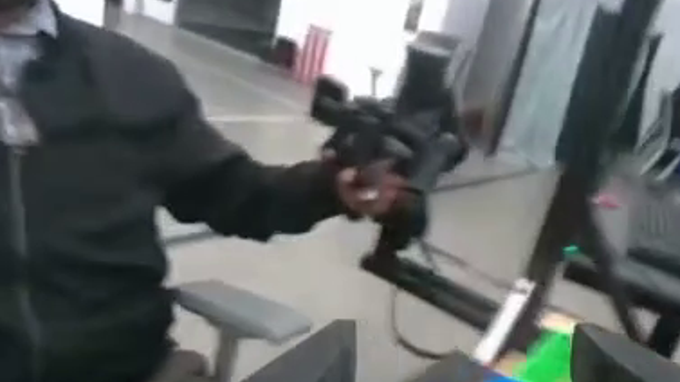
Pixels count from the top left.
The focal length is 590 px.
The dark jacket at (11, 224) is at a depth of 64.3 cm.
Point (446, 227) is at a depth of 333.6 cm.
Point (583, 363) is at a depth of 9.3 cm.
